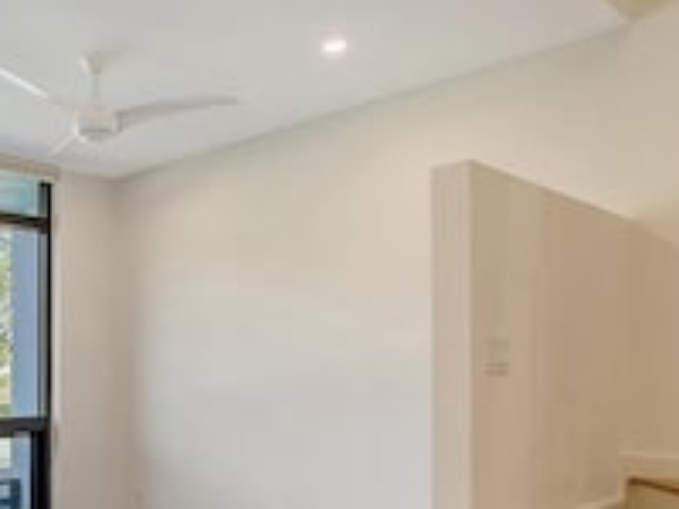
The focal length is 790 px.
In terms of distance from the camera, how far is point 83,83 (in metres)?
4.18

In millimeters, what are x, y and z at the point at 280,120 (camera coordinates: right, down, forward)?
(-442, -815, 5192)

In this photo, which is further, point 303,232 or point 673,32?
point 303,232

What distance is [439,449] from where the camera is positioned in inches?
109

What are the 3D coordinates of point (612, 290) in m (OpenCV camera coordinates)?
(1.08, 0.20, 4.05)

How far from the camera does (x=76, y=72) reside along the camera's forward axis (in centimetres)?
402

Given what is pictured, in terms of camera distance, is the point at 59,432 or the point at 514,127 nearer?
the point at 514,127

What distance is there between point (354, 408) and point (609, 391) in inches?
55.4

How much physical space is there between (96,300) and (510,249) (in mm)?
3743

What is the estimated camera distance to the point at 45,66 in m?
3.88

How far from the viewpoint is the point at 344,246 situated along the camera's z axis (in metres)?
5.01

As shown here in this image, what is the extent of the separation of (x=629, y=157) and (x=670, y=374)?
39.8 inches

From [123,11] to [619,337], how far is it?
2.64 meters

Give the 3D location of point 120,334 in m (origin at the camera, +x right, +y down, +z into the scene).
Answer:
(-1.74, 0.62, 6.06)

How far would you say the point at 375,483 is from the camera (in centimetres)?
472

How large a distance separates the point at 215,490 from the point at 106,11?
3326 millimetres

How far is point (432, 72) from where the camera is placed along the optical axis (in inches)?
184

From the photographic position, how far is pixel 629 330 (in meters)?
4.26

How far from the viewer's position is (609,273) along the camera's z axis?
13.2ft

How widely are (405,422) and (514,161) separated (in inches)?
57.4
